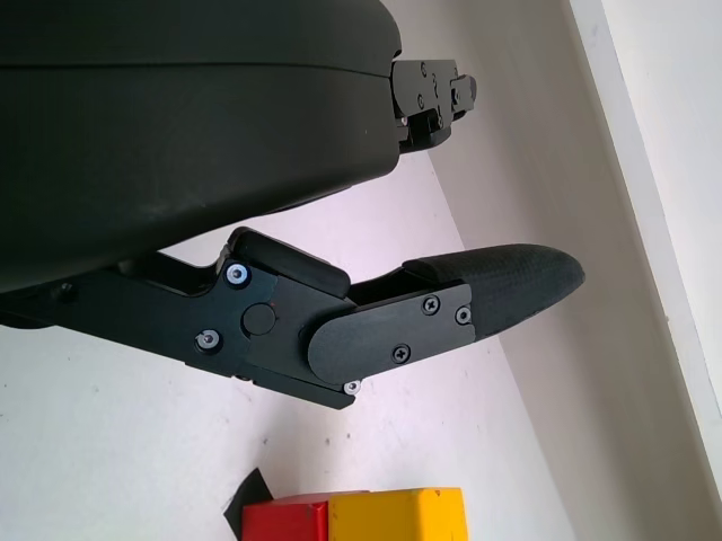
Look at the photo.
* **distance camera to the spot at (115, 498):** 16.5 cm.
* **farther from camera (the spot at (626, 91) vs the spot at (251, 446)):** The spot at (626, 91).
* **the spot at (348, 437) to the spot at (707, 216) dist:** 45.7 cm.
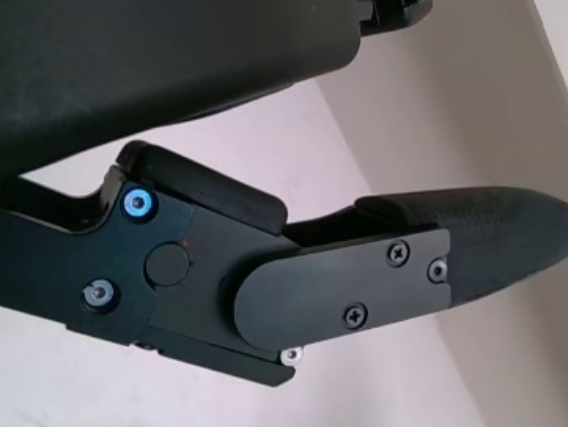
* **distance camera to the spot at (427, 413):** 50.7 cm.
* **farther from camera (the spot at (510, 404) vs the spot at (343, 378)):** The spot at (510, 404).
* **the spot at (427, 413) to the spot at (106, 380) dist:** 33.2 cm.
